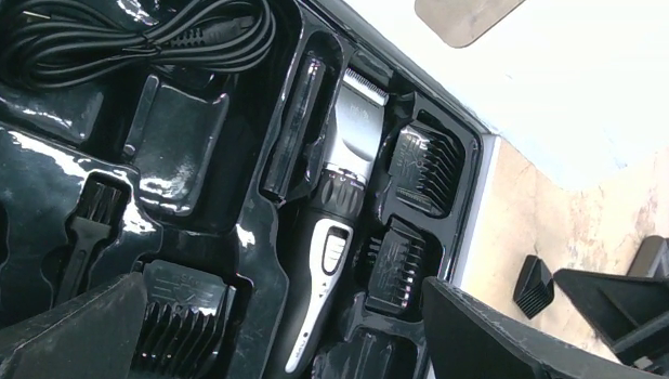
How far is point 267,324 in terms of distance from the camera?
19.9 centimetres

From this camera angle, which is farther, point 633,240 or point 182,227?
point 633,240

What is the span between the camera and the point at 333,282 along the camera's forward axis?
0.225 m

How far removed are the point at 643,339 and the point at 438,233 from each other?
0.198 meters

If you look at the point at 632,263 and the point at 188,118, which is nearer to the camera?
the point at 188,118

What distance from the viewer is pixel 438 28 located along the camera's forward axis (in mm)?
228

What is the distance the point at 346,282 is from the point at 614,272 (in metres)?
0.521

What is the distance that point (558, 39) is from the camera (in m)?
0.247

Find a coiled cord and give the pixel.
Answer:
[142,33]

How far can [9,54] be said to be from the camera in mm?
152

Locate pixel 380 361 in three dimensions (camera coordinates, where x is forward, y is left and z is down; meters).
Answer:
(0.255, -0.025, 0.095)

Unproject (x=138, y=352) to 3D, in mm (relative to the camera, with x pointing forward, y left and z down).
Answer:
(169, 75, 62)

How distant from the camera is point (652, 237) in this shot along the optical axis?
0.674 m

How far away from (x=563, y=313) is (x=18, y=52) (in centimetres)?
54.3

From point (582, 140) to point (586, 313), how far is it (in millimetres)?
174

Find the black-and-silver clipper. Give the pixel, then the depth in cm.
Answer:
(327,238), 22.2 cm

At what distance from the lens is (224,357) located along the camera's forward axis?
18.8cm

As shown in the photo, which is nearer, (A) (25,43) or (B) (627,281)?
(A) (25,43)

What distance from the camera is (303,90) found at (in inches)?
8.30
